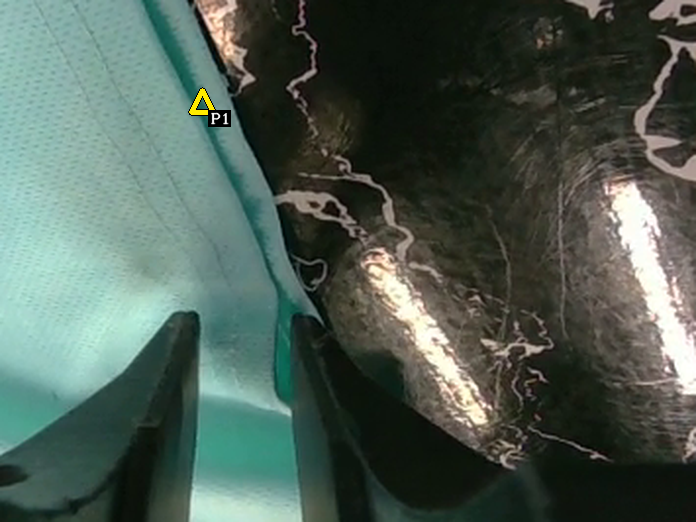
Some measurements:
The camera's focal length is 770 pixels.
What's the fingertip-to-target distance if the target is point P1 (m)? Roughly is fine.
around 0.05 m
